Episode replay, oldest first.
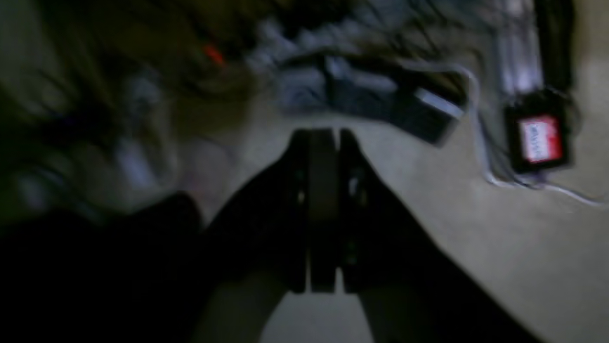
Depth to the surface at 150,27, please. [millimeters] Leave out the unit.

698

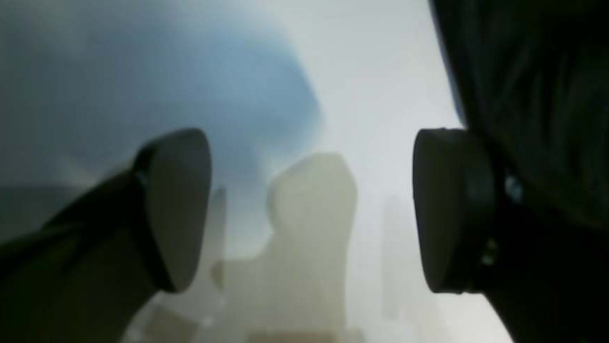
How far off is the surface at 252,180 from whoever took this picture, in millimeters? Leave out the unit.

141

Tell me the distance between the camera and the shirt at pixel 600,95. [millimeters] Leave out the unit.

165

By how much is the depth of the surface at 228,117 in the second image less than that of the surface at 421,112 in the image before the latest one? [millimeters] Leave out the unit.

602

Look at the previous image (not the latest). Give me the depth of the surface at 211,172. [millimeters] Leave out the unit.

878

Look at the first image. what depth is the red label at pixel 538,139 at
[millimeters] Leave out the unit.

664

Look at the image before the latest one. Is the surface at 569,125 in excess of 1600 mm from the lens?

No.

